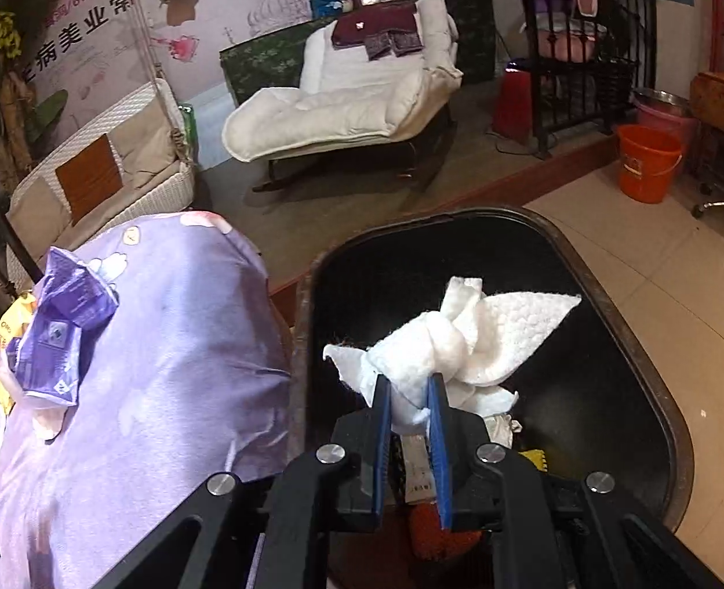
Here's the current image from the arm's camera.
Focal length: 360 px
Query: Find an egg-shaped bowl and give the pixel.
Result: not in this picture
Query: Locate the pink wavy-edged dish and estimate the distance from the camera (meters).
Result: no pink wavy-edged dish visible
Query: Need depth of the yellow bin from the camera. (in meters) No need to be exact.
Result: not visible
Query: What depth does the camera see the open black trash bin located at (606, 387) at? (in meters) No need to be exact.
Result: 0.18m
Query: Is the distance from the camera to the orange bucket smaller than the distance from the camera to point (377, 498)?
Result: nope
Query: As seen in the photo, which lies farther from the camera: the crumpled white tissue located at (461, 341) or point (196, 160)?
Result: point (196, 160)
